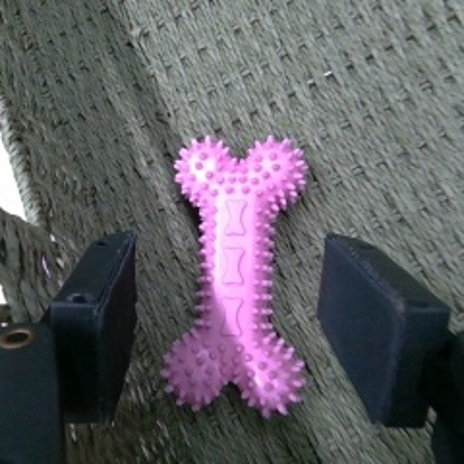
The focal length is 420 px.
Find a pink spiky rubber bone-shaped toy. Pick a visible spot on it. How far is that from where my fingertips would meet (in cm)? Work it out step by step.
Where the fingertips would meet: at (220, 256), depth ~ 11.2 cm
Pink spiky rubber bone-shaped toy: at (240, 190), depth ~ 17.9 cm
Forward = object depth - fingertip depth = 17.9 - 11.2 = 6.7 cm
Right of the fingertips ~ 1.4 cm
Down from the fingertips ~ -2.4 cm
Straight-line distance = sqrt(forward**2 + right**2 + down**2) = sqrt(6.7**2 + 1.4**2 + (-2.4)**2) = 7.3 cm
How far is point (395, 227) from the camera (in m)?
0.191
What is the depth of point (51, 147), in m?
0.196
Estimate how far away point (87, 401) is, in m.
0.073
